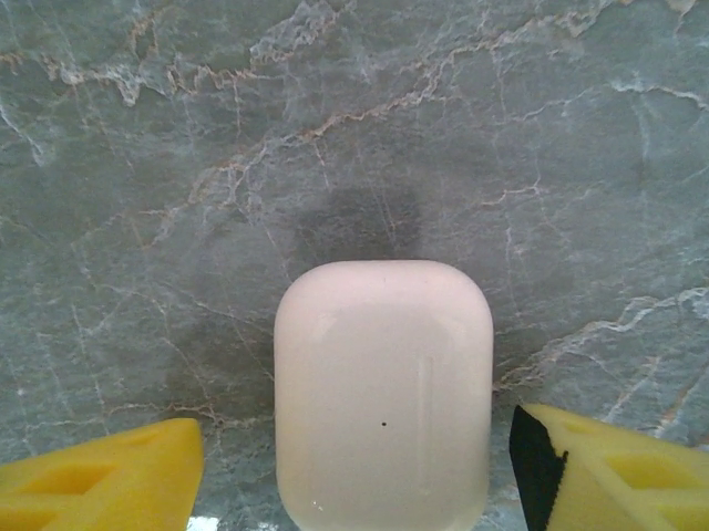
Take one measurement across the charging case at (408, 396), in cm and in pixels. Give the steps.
Real size ~ 4.1 cm
Opposite edges: (275, 396), (490, 396)
Apparent size = 490 - 275 = 215 px
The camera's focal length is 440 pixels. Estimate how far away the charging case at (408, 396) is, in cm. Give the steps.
Distance = focal length * real size / apparent size = 440 * 4.1 / 215 = 8.4 cm
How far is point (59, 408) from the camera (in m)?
0.104
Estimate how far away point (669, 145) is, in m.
0.098
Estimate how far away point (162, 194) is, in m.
0.100
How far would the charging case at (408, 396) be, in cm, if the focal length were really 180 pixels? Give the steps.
Distance = focal length * real size / apparent size = 180 * 4.1 / 215 = 3.4 cm
